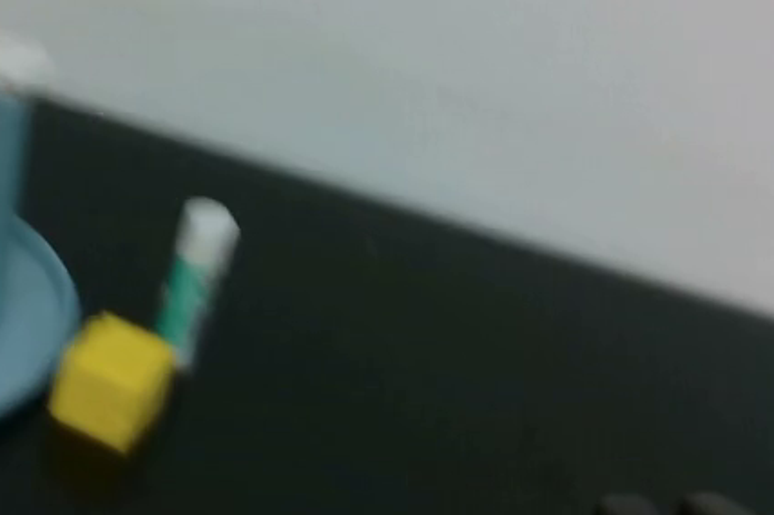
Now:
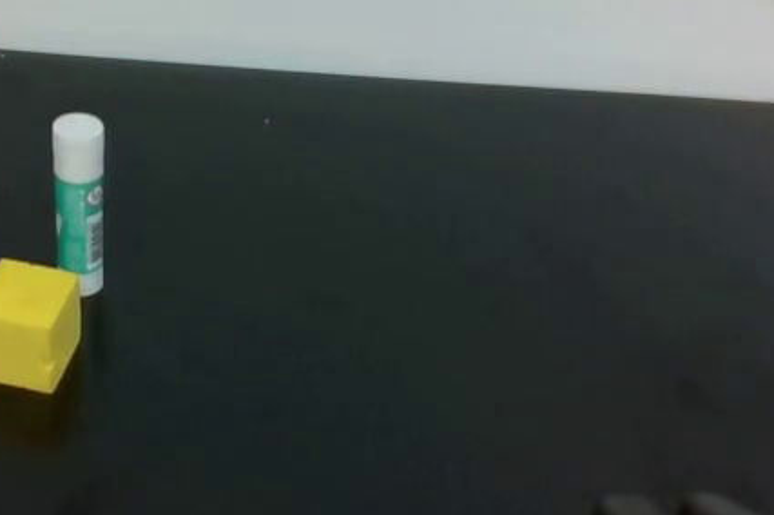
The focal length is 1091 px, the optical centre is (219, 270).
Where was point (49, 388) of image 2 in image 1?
[123, 447]
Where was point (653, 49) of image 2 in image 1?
[745, 270]
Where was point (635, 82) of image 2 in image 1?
[721, 296]
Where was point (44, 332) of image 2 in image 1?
[131, 392]
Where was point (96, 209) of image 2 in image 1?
[203, 292]
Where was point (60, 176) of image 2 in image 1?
[180, 255]
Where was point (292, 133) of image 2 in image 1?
[388, 264]
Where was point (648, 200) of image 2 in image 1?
[710, 412]
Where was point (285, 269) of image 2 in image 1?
[356, 390]
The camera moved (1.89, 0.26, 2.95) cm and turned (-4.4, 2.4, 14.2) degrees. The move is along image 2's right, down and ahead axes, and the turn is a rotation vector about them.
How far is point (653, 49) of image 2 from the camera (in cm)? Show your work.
Same point in image 1: (745, 270)
Lens distortion: small
With the camera's turn undone = (745, 270) rotated by (4.4, -2.4, -14.2) degrees = (668, 65)
Parallax in y = 65 − 49 = 16 px
Pixels from centre = 65 − 270 = -205 px
Depth = (focal length × move down − pixels from centre × move ahead) / parallax = (1091 × 0.26 − (-205) × 2.95) / 16 = (283.66 − (-604.75)) / 16 = 888.41 / 16 = 55.5 cm
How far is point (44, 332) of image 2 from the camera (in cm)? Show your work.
Same point in image 1: (131, 392)
Lens distortion: small
With the camera's turn undone = (131, 392) rotated by (4.4, -2.4, -14.2) degrees = (108, 332)
Parallax in x = 108 − 44 = 64 px
Pixels from centre = 108 − 219 = -111 px
Depth = (focal length × move right − pixels from centre × move ahead) / parallax = (1091 × 1.89 − (-111) × 2.95) / 64 = (2061.99 − (-327.45)) / 64 = 2389.44 / 64 = 37.3 cm
